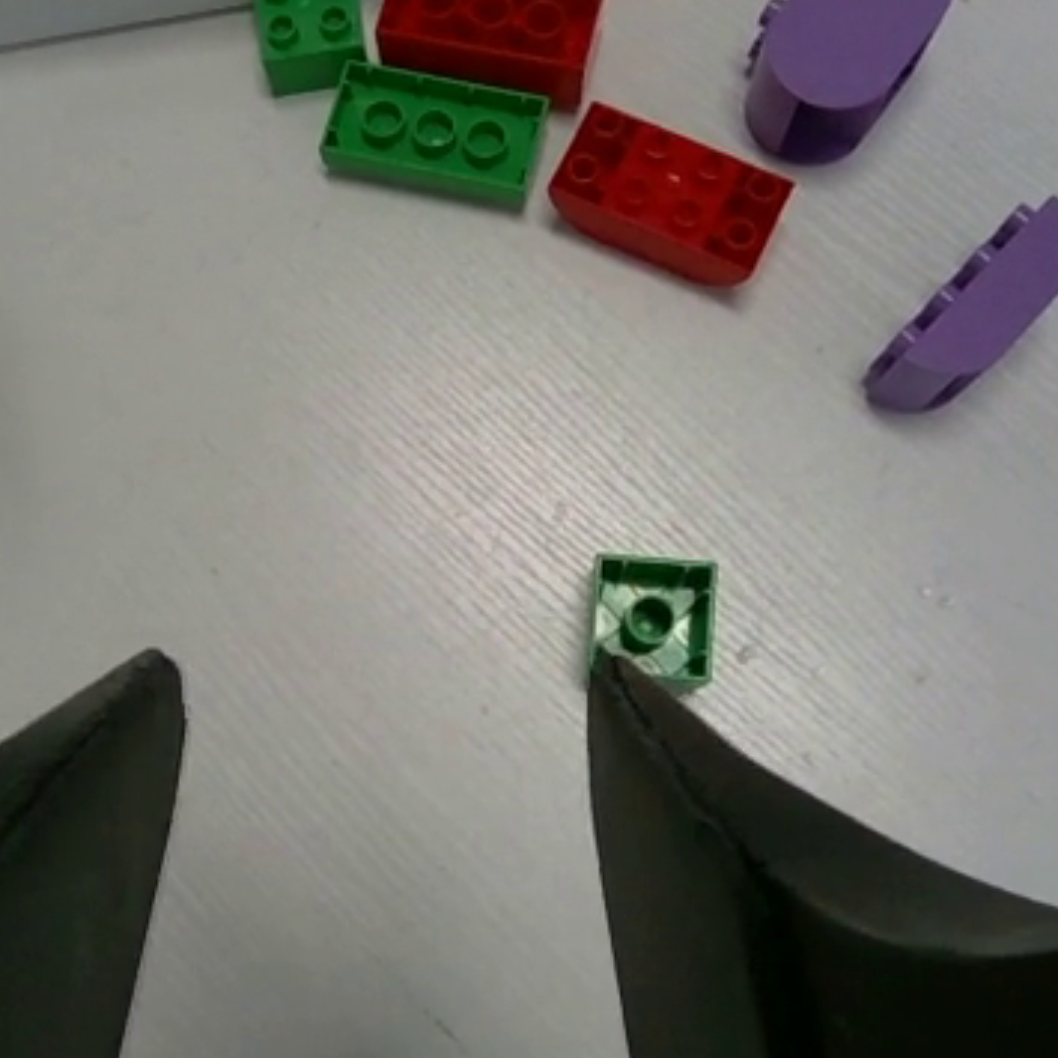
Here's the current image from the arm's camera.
| length of the green brick @ <409, 129> | 65 millimeters. |
| less depth (the green brick @ <409, 129> vs the purple brick @ <1023, 266>) | The purple brick. |
